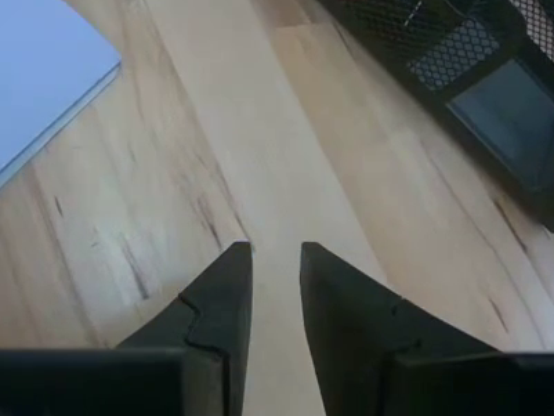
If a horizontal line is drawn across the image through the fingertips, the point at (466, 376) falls below it.
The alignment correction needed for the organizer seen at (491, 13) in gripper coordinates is 9 cm right and 6 cm up.
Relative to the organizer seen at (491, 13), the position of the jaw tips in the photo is lower.
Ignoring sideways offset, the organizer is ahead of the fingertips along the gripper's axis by 8 cm.
